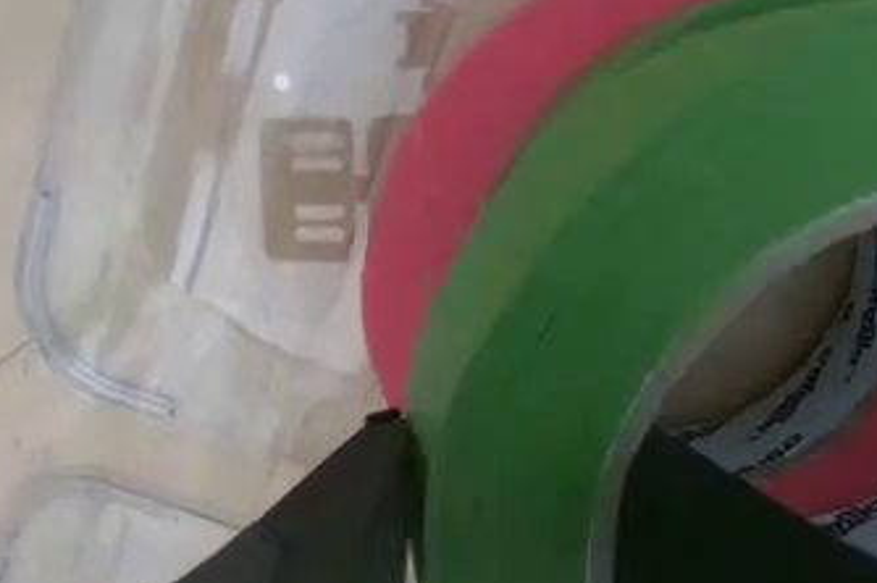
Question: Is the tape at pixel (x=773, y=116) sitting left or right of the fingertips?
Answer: right

